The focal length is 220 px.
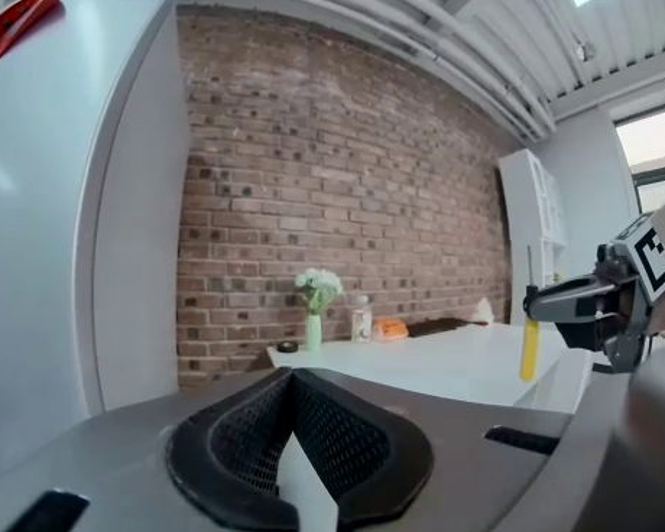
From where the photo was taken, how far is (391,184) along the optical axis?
1.059m

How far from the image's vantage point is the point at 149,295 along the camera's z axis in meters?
0.338

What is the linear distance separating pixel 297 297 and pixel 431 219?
2.809 feet

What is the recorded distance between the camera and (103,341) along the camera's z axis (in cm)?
16.2

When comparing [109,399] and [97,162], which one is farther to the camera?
[109,399]

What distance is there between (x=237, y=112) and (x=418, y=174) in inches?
37.98

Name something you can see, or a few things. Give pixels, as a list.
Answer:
- screwdriver (529,352)

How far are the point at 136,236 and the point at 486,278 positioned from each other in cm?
183.4

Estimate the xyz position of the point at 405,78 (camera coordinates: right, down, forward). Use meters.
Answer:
(0.546, -1.242, 1.207)

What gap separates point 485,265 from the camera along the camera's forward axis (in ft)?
4.709

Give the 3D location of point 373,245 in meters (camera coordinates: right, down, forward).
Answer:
(0.186, -0.093, 0.992)

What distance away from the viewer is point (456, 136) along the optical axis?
4.556 ft

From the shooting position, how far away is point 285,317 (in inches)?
31.57

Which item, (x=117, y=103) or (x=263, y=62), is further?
(x=263, y=62)

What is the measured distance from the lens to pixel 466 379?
529 millimetres

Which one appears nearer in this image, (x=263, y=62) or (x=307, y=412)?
(x=307, y=412)

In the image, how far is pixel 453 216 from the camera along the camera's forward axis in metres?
1.279

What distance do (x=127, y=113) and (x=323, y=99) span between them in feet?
3.235
